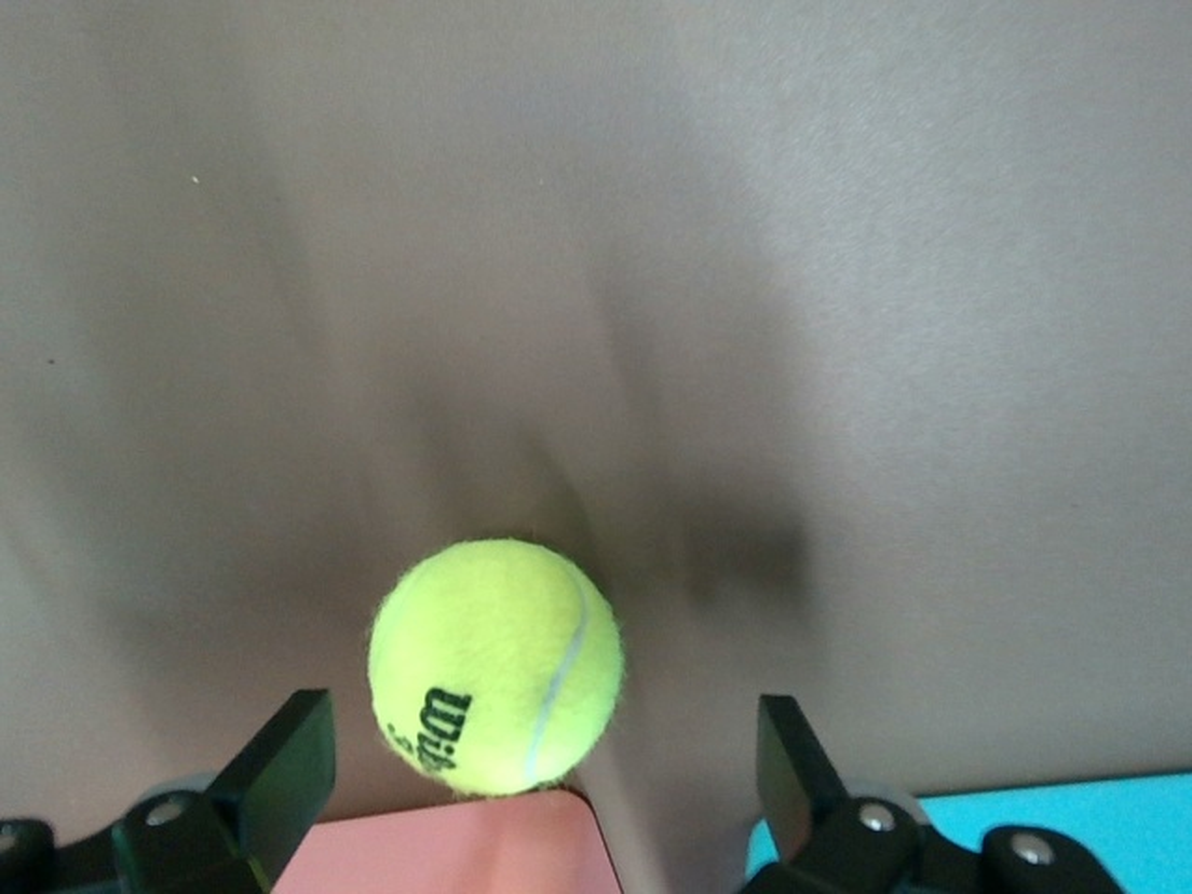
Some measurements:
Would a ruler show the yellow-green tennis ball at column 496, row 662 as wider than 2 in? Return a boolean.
true
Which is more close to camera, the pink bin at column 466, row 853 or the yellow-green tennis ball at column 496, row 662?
the yellow-green tennis ball
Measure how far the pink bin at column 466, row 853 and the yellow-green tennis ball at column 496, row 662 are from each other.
0.088 m
